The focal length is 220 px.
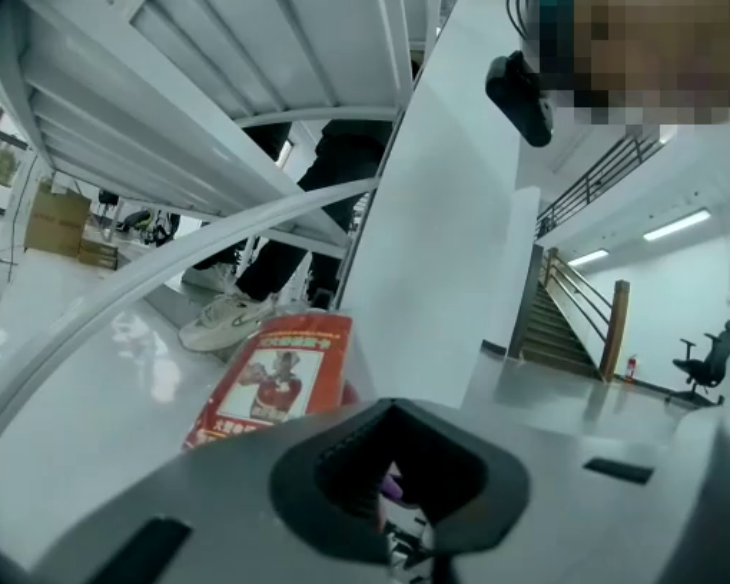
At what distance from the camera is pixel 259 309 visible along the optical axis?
22.59 inches

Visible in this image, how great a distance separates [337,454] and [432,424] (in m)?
0.038

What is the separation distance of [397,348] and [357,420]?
221mm

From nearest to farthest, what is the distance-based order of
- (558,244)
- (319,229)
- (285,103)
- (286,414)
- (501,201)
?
(286,414)
(501,201)
(319,229)
(285,103)
(558,244)

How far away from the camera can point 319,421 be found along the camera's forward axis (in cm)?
8.0

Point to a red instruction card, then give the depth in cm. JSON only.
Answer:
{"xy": [274, 378], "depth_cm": 12.5}

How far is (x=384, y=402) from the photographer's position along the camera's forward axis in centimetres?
9.9

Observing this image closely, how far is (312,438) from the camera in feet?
0.219

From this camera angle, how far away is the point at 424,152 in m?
0.310

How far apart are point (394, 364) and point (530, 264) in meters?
2.751

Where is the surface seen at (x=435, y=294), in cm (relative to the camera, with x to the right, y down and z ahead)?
(9.8, 0.3, 28.8)

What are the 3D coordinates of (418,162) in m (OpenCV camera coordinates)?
(0.082, -0.211, 0.311)

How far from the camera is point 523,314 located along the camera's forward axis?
2127mm

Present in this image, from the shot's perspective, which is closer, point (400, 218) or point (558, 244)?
point (400, 218)

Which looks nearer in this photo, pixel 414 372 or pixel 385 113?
pixel 414 372

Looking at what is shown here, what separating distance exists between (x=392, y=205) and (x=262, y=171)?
188 mm

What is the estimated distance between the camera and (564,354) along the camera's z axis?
2059mm

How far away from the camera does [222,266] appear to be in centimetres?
108.4
